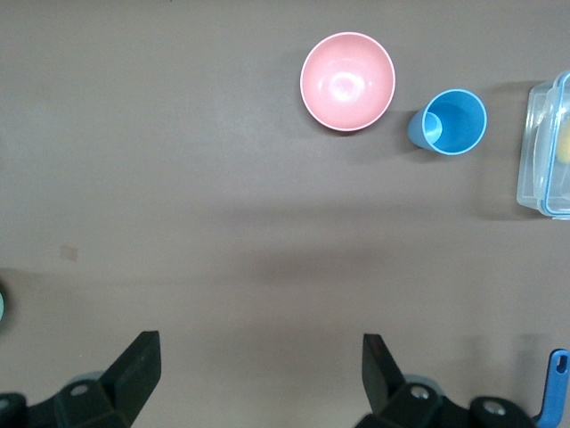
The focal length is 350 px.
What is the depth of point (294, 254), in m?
0.58
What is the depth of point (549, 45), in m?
0.52
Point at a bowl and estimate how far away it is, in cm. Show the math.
Location: (347, 73)
Endpoints: (347, 32), (347, 131)
Apparent size = 131 - 32 = 99 px
Physical size ≈ 13.4 cm
Distance from the camera = focal length * physical size / apparent size = 350 * 13.4 / 99 = 47.4 cm
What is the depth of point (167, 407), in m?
0.64
